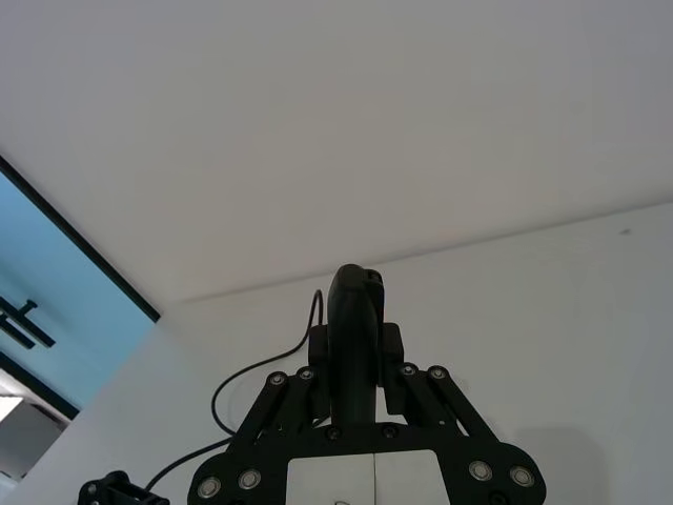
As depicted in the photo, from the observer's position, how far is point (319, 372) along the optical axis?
153mm

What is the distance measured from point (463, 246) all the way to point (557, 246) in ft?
0.377

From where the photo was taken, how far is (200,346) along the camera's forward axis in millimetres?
669

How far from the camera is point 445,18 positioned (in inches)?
15.81

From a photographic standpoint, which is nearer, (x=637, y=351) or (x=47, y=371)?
(x=637, y=351)

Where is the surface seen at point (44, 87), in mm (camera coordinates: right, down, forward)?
(-441, -252, 625)

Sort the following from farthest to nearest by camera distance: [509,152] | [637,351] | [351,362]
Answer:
[509,152]
[637,351]
[351,362]

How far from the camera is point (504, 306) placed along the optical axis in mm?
422

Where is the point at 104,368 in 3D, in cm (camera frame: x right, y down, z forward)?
(-69.9, 35.3, 125.2)

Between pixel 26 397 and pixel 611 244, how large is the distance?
5.890 ft

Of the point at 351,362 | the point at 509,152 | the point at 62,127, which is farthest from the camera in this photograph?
the point at 62,127

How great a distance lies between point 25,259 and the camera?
0.990 metres

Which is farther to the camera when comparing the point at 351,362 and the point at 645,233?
the point at 645,233

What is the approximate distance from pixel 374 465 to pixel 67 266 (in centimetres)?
105.2

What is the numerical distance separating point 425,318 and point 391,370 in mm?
326

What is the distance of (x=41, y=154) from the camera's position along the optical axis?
0.726 metres

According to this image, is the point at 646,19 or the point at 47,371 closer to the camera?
the point at 646,19

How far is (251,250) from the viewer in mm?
714

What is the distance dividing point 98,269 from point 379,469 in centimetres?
97.1

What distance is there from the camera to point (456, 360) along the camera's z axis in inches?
15.91

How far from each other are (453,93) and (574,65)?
0.114 m

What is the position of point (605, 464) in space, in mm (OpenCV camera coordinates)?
(186, 145, 281)

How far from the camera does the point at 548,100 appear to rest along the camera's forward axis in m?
0.417
